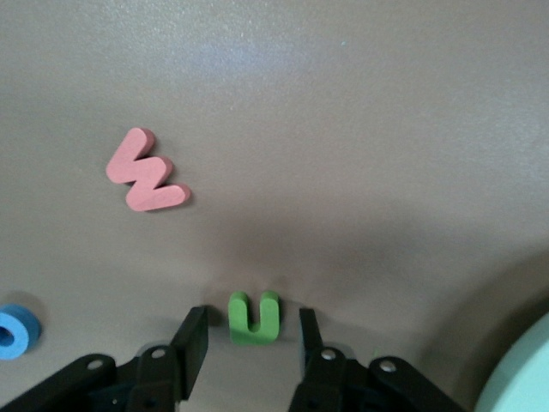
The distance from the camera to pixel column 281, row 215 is 14.9 cm.
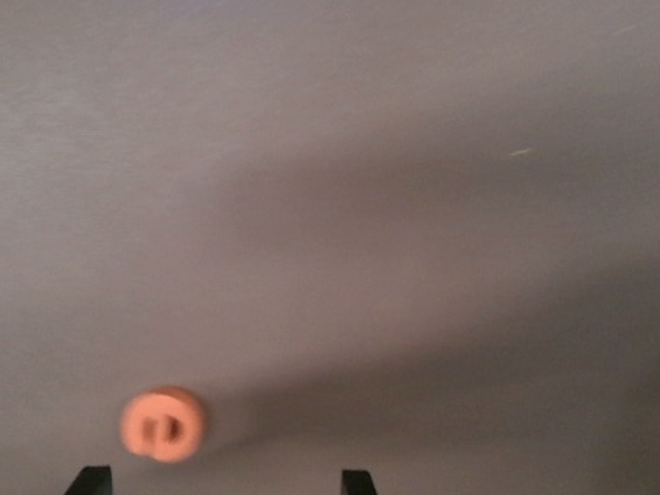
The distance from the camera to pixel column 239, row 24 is 18.4 cm.
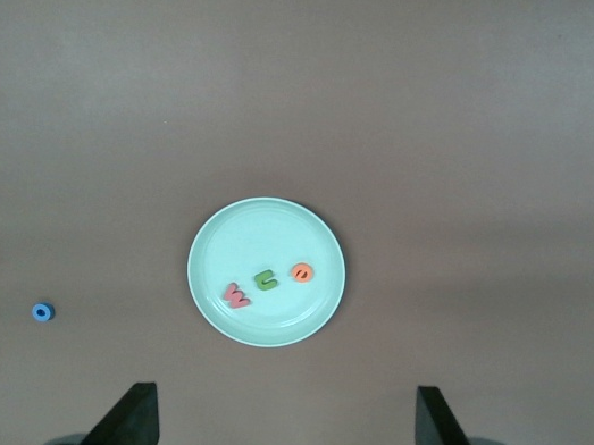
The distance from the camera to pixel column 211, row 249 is 57.1 cm.
